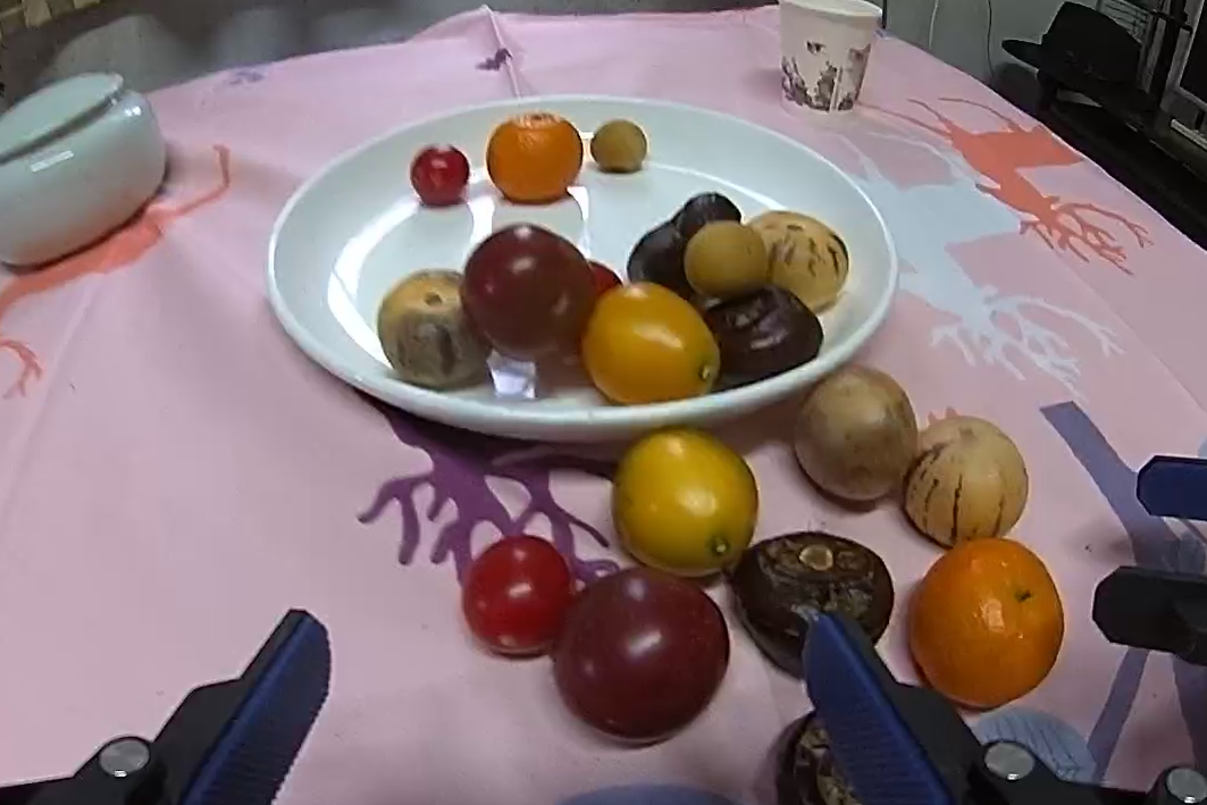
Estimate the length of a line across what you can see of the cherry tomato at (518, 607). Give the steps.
True size ≈ 2.9 cm
Opposite edges: (518, 536), (518, 654)
Size in the image = 654 - 536 = 118 px
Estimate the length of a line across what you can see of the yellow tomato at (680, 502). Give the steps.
True size ≈ 3.7 cm
Opposite edges: (613, 497), (757, 509)
Size in the image = sqrt((757 - 613)^2 + (509 - 497)^2) = 144 px
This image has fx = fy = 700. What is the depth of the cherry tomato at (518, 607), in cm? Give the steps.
Depth = focal length * true size / size in the image = 700 * 2.9 / 118 = 17.2 cm
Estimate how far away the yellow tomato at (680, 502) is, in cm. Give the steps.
Depth = focal length * true size / size in the image = 700 * 3.7 / 144 = 18.0 cm
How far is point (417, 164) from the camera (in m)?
0.313
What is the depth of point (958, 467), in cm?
17.8
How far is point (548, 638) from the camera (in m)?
0.165
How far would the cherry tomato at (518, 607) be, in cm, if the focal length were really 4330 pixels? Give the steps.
Depth = focal length * true size / size in the image = 4330 * 2.9 / 118 = 106.4 cm
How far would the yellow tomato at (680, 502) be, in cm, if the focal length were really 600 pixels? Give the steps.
Depth = focal length * true size / size in the image = 600 * 3.7 / 144 = 15.4 cm
